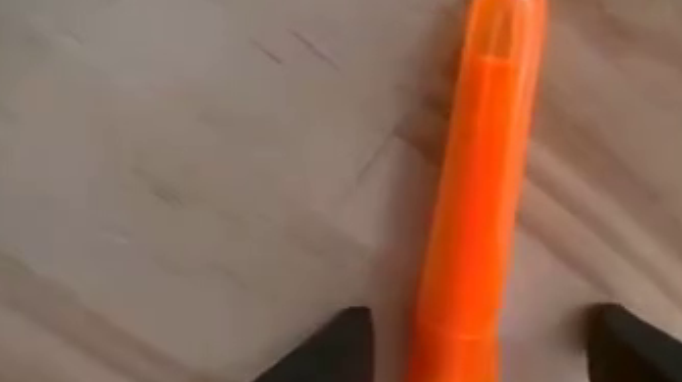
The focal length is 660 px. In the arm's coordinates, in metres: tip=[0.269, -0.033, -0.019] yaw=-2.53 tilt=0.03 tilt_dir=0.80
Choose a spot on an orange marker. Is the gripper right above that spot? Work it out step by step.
Orange marker: at (470, 240)
Where the gripper would land: (488, 330)
Gap right in the picture ~ -0.004 m
Gap up in the picture ~ 0.021 m
Picture right, in the arm's axes = (cos(yaw), sin(yaw)) = (cos(-2.53), sin(-2.53)) = (-0.819, -0.574)
Picture up, in the arm's axes = (-sin(yaw), cos(yaw)) = (0.574, -0.819)
Move = gap right * picture right + gap up * picture up = -0.004 * (-0.819, -0.574) + 0.021 * (0.574, -0.819) = (0.015, -0.015) m
Target = tip + move = (0.269, -0.033) + (0.015, -0.015) = (0.284, -0.048) m
Distance to move = sqrt(0.015**2 + (-0.015)**2) = 0.021 m
Lined up (within 0.02 m)? 0.021 >= 0.02, so no
